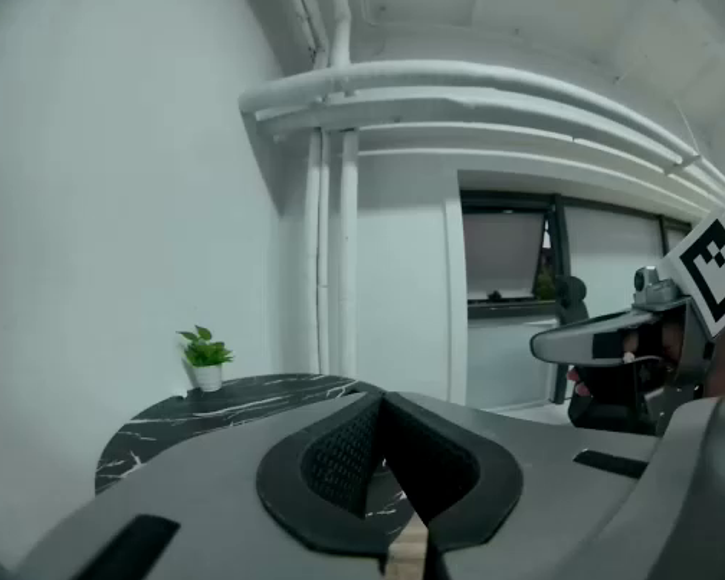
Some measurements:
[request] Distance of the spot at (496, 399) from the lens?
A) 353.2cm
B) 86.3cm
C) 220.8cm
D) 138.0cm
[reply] D)
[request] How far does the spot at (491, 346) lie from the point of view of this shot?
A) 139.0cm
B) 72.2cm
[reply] A)
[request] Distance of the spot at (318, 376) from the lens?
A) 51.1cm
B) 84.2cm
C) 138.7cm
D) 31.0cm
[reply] B)
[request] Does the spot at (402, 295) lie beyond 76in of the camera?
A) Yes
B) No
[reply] B)
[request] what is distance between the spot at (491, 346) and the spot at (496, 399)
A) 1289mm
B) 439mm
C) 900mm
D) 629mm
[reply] B)
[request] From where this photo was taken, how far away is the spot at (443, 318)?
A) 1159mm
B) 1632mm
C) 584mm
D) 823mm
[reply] A)
